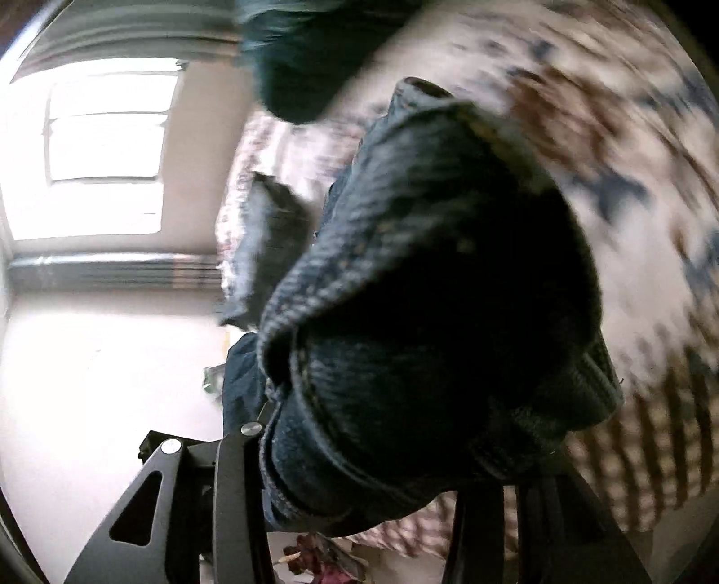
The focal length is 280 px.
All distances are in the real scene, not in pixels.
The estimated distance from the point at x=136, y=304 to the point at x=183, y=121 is 1.66 meters.
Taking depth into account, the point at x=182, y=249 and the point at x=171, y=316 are 0.61 meters apart.
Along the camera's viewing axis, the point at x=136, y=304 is 1.93 meters out.
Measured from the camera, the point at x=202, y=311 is 2.29 meters away.
